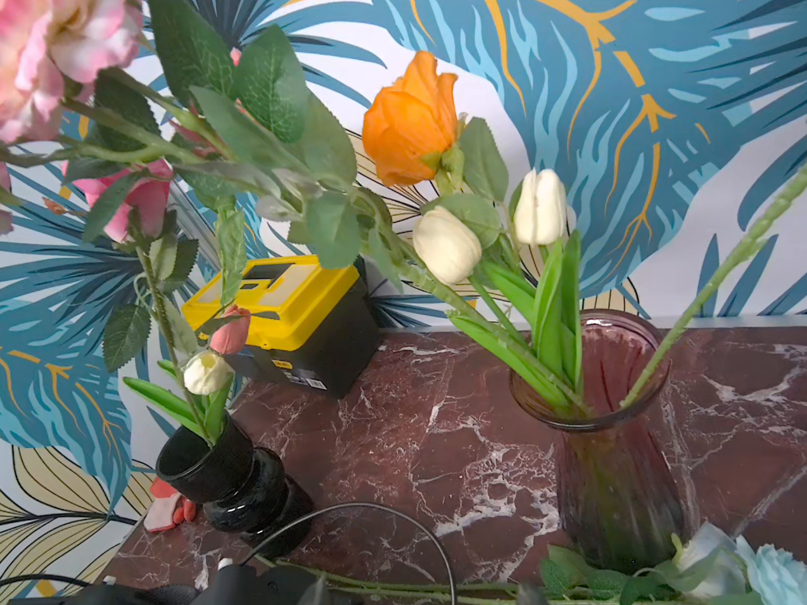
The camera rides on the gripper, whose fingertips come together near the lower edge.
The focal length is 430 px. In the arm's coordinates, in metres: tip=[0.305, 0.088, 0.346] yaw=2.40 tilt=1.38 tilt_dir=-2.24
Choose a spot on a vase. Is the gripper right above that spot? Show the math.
Vase: pixel (616, 490)
Where the gripper would land: below the picture
Error right in the picture ≈ 0.073 m
Error up in the picture ≈ 0.148 m
Picture right, in the arm's axes = (cos(yaw), sin(yaw)) = (cos(2.40), sin(2.40)) = (-0.737, 0.675)
Picture up, in the arm's axes = (-sin(yaw), cos(yaw)) = (-0.675, -0.737)
Move = error right × picture right + error up × picture up = 0.073 × (-0.737, 0.675) + 0.148 × (-0.675, -0.737) = (-0.154, -0.060) m
New position = tip + move = (0.305, 0.088) + (-0.154, -0.060) = (0.151, 0.028) m
Distance to move = √((-0.154)² + (-0.060)²) = 0.165 m
Lined up (within 0.02 m)? 0.165 ≥ 0.02, so no
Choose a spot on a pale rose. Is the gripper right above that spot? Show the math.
Pale rose: pixel (21, 36)
Where the gripper would land: below the picture
Error right in the picture ≈ -0.081 m
Error up in the picture ≈ 0.115 m
Picture right, in the arm's axes = (cos(yaw), sin(yaw)) = (cos(2.40), sin(2.40)) = (-0.737, 0.675)
Picture up, in the arm's axes = (-sin(yaw), cos(yaw)) = (-0.675, -0.737)
Move = error right × picture right + error up × picture up = -0.081 × (-0.737, 0.675) + 0.115 × (-0.675, -0.737) = (-0.018, -0.139) m
New position = tip + move = (0.305, 0.088) + (-0.018, -0.139) = (0.287, -0.051) m
Distance to move = √((-0.018)² + (-0.139)²) = 0.140 m
Lined up (within 0.02 m)? 0.140 ≥ 0.02, so no
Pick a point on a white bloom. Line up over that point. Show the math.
White bloom: pixel (443, 239)
Where the gripper would land: below the picture
Error right in the picture ≈ 0.010 m
Error up in the picture ≈ 0.201 m
Picture right, in the arm's axes = (cos(yaw), sin(yaw)) = (cos(2.40), sin(2.40)) = (-0.737, 0.675)
Picture up, in the arm's axes = (-sin(yaw), cos(yaw)) = (-0.675, -0.737)
Move = error right × picture right + error up × picture up = 0.010 × (-0.737, 0.675) + 0.201 × (-0.675, -0.737) = (-0.143, -0.141) m
New position = tip + move = (0.305, 0.088) + (-0.143, -0.141) = (0.162, -0.053) m
Distance to move = √((-0.143)² + (-0.141)²) = 0.201 m
Lined up already (within 0.02 m)? 0.201 ≥ 0.02, so no
